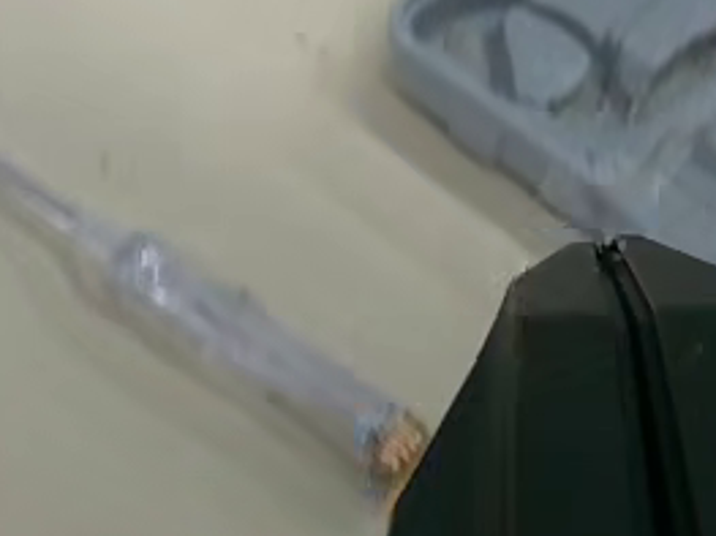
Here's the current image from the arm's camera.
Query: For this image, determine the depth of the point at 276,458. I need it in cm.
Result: 19.7 centimetres
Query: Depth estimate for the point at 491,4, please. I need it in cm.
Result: 25.3 centimetres
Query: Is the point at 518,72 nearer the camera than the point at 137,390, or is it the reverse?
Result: The point at 137,390
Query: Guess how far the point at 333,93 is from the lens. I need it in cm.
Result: 24.6 centimetres
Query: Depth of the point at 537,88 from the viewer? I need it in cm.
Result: 23.9 centimetres
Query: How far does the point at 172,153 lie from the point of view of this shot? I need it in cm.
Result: 23.3 centimetres
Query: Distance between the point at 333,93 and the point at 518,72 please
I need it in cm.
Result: 4.3 centimetres
